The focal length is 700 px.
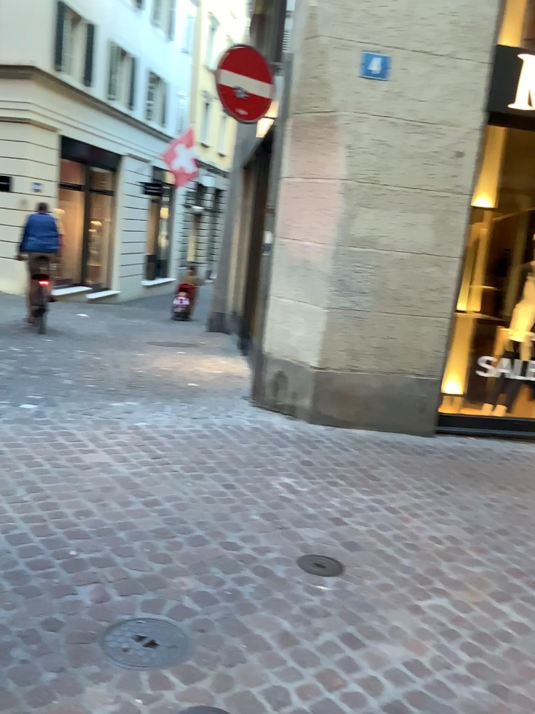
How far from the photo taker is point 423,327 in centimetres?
491

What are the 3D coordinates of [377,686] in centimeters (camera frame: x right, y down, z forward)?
(34, 101, 214)

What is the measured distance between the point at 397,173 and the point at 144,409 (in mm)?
2360

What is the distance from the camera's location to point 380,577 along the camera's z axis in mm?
2878

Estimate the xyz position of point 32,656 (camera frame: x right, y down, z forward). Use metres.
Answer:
(-0.68, 0.87, 2.04)

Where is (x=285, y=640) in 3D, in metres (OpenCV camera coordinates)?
(0.06, 0.94, 2.31)

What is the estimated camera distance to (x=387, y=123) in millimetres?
4734

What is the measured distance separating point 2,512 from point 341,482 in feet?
6.07

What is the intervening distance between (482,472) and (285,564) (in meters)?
2.15

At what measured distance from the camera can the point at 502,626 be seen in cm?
263

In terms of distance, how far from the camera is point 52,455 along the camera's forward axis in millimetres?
3667

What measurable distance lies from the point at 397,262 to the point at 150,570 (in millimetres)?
2984

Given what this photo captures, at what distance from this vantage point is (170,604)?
7.96 feet

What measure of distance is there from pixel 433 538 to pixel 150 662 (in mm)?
1721

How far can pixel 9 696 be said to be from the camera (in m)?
1.86

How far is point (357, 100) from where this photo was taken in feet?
15.8

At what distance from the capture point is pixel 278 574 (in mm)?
2761

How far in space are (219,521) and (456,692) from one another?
52.0 inches
